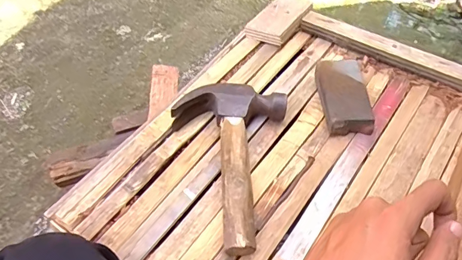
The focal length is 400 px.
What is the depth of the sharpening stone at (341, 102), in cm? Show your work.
Endpoints: (334, 60), (353, 132)
Actual span: about 8.8 cm
Apparent span = sqrt((353 - 334)^2 + (132 - 60)^2) = 74 px
Depth = focal length * actual span / apparent span = 400 * 8.8 / 74 = 47.6 cm
